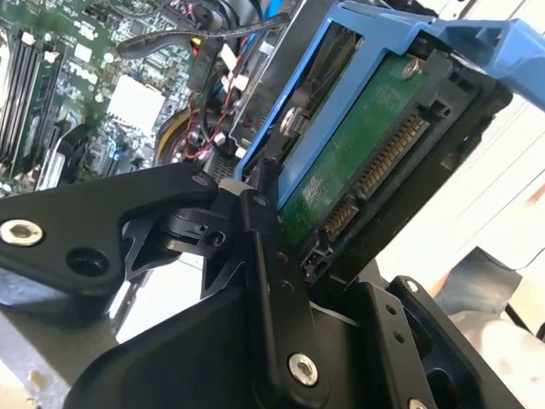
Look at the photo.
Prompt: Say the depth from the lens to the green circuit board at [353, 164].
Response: 10.1 centimeters

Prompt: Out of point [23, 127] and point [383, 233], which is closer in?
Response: point [383, 233]

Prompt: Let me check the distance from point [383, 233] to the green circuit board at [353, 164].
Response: 2.1 centimeters

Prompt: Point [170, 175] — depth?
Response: 10.3 centimeters

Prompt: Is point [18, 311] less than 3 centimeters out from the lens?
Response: nope

